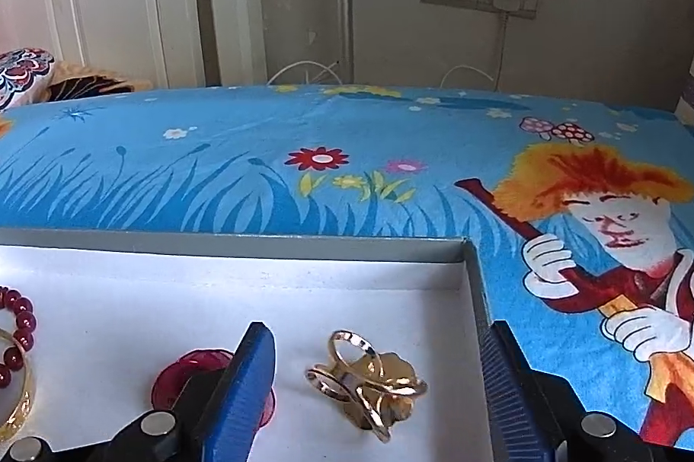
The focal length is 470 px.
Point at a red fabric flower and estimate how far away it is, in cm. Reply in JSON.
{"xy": [321, 157], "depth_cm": 32.2}
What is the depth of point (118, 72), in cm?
81.6
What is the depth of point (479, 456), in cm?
15.2
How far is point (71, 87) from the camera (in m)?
0.71
